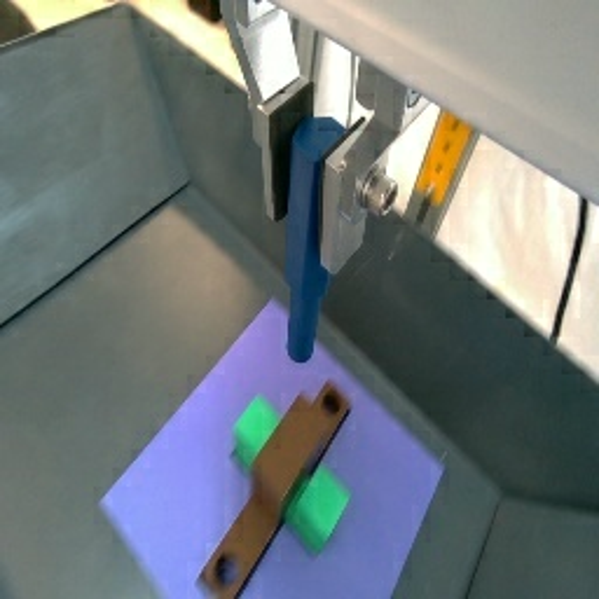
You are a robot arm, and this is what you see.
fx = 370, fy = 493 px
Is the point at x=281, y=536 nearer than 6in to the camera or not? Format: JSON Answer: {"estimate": false}
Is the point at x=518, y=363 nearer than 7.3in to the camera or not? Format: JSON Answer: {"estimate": false}
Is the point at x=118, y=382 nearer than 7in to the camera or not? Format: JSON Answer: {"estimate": false}
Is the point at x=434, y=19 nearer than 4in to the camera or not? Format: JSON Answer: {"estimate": true}
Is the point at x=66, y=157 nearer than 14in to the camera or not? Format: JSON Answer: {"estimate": false}
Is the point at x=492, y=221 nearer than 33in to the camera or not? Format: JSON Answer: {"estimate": true}
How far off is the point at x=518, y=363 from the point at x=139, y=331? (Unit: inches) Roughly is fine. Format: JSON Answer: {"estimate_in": 17}
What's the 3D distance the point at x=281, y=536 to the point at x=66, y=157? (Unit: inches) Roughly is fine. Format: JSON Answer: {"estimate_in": 17}
